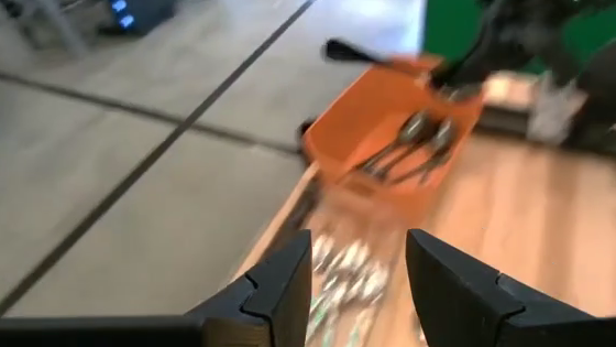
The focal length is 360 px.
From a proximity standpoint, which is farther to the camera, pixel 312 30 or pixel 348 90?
pixel 312 30

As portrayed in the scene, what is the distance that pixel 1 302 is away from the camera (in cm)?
149.0

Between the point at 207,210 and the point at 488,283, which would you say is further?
the point at 207,210

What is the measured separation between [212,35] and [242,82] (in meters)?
0.795

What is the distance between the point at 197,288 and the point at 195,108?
3.959 ft

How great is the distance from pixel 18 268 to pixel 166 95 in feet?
4.117

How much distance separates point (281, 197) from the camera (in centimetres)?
164.7

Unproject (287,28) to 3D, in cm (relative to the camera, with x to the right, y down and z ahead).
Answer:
(-15.5, -112.9, 281.9)

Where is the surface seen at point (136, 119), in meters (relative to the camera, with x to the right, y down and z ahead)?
(-1.041, -0.327, 2.233)

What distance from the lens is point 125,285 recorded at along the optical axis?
4.763ft

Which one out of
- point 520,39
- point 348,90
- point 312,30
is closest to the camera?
point 520,39

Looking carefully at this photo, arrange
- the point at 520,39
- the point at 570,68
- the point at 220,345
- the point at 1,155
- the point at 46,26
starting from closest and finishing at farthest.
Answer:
the point at 220,345 < the point at 570,68 < the point at 520,39 < the point at 1,155 < the point at 46,26

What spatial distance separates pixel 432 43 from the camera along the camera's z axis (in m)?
1.971

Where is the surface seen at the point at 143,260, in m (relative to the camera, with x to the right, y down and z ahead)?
(-0.691, 0.368, 1.522)

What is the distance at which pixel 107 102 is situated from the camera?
94.98 inches

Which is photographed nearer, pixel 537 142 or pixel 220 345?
pixel 220 345

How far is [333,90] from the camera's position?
216.1 cm

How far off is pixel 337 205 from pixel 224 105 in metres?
1.820

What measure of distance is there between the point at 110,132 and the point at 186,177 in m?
0.721

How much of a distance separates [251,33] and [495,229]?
270.5 cm

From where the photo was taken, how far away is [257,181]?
68.22 inches

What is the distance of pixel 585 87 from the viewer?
0.493 m

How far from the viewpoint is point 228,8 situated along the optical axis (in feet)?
10.541
